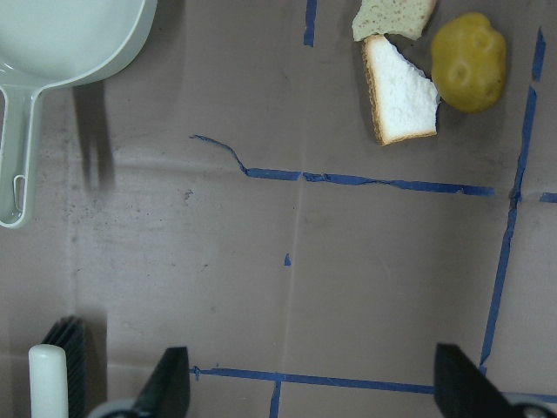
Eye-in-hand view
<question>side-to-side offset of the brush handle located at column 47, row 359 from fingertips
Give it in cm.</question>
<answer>left 25.5cm</answer>
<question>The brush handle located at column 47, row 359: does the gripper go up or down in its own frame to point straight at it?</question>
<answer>down</answer>
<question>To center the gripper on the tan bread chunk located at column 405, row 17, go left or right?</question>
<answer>right</answer>
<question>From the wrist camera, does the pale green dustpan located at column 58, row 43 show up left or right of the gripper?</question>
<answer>left</answer>
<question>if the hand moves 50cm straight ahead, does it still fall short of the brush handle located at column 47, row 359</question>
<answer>no</answer>
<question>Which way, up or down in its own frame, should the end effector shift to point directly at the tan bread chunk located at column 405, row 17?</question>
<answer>up</answer>
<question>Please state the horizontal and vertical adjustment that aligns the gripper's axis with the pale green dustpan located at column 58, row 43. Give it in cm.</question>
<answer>left 24.4cm, up 20.0cm</answer>
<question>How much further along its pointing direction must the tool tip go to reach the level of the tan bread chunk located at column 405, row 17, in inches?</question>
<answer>10.5in</answer>
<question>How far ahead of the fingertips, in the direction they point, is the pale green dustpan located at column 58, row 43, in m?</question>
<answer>0.284m</answer>
